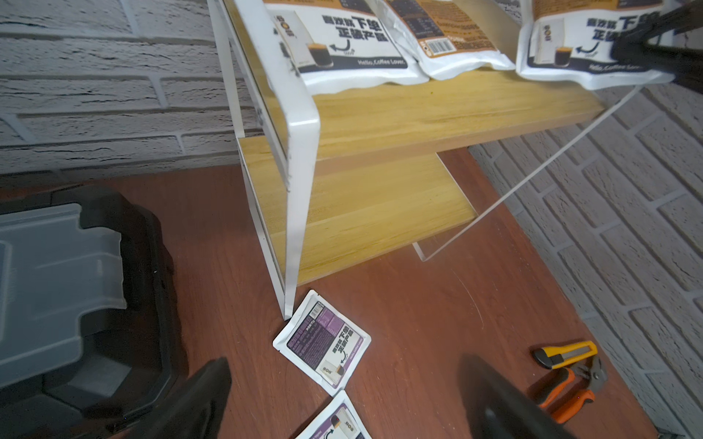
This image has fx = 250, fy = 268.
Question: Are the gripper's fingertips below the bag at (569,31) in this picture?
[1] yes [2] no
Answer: 1

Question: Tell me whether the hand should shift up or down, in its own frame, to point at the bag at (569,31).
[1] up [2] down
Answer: 1

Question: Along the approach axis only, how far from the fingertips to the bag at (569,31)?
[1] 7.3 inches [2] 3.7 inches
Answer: 1

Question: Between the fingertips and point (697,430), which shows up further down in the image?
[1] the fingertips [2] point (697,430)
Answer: 2

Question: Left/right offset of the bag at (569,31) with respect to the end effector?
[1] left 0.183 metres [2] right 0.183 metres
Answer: 2

